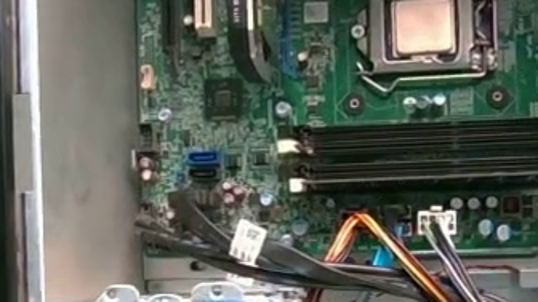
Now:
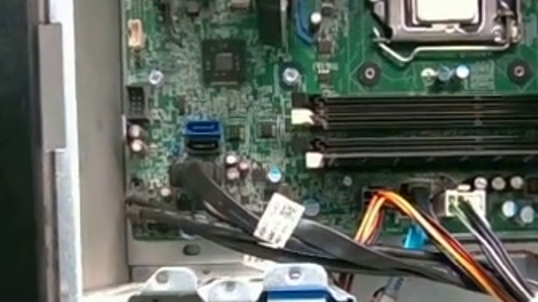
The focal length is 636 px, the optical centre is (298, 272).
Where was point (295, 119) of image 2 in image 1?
[281, 148]
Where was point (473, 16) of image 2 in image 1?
[450, 47]
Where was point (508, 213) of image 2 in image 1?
[484, 231]
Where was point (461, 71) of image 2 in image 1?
[439, 98]
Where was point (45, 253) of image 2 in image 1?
[15, 274]
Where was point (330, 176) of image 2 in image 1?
[318, 199]
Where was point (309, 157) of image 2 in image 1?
[292, 183]
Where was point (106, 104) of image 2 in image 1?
[119, 140]
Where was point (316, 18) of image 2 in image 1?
[302, 56]
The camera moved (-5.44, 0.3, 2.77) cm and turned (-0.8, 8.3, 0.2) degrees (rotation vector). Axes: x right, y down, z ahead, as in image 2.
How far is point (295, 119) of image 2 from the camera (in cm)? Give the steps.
In image 1: (281, 148)
Lens distortion: small
With the camera's turn undone = (281, 148) rotated by (0.8, -8.3, -0.2) degrees = (187, 137)
Shift in x = 187 - 295 = -108 px
Pixels from centre = 187 - 298 = -111 px
Depth = (focal length * move right - pixels from centre * move ahead) / shift = (636 * (-5.44) - (-111) * 2.77) / (-108) = (-3459.84 - (-307.47)) / (-108) = -3152.37 / (-108) = 29.2 cm
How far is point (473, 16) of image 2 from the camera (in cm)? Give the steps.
In image 1: (450, 47)
Lens distortion: small
With the camera's turn undone = (450, 47) rotated by (0.8, -8.3, -0.2) degrees = (355, 42)
Shift in x = 355 - 473 = -118 px
Pixels from centre = 355 - 298 = 57 px
Depth = (focal length * move right - pixels from centre * move ahead) / shift = (636 * (-5.44) - 57 * 2.77) / (-118) = (-3459.84 - 157.89) / (-118) = -3617.73 / (-118) = 30.7 cm
